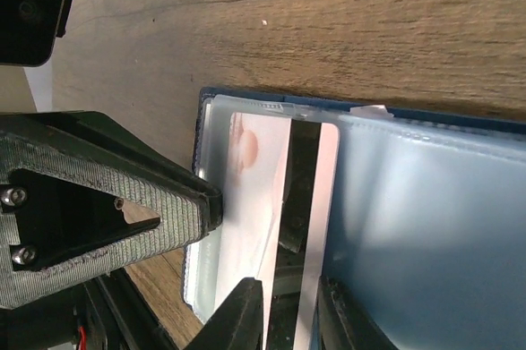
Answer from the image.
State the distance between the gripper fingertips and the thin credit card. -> Around 4.0 centimeters to the thin credit card.
